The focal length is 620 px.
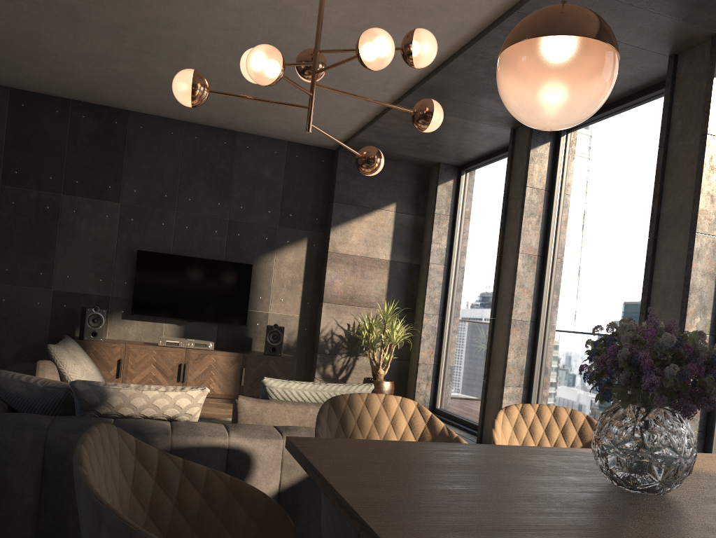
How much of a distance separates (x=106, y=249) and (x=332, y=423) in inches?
220

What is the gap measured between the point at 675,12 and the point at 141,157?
5.32m

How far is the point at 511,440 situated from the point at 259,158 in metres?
5.77

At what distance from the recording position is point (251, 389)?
6683mm

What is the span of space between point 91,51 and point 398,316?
396 cm

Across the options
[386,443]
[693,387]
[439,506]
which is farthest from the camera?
[386,443]

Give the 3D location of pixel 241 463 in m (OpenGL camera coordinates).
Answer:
(-0.44, -0.74, -2.30)

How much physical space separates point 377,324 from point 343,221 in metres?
1.32

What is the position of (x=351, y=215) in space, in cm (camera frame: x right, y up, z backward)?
(-7, 63, -747)

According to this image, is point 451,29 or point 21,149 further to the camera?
point 21,149

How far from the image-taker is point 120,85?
20.2 ft

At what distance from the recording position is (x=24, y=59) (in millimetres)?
5726

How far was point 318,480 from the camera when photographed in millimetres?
1206

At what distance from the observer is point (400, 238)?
25.1 feet

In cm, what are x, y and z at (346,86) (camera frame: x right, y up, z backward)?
(-10, 157, -553)

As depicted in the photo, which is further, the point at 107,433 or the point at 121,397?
the point at 121,397

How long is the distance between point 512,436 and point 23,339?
594 cm

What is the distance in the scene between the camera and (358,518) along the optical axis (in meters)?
0.97

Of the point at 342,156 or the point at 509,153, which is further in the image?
the point at 342,156

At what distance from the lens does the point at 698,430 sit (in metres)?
3.74

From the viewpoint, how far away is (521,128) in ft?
19.4

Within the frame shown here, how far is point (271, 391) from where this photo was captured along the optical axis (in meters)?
2.70

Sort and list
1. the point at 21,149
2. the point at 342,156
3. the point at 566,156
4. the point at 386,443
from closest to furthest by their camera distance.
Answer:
the point at 386,443
the point at 566,156
the point at 21,149
the point at 342,156
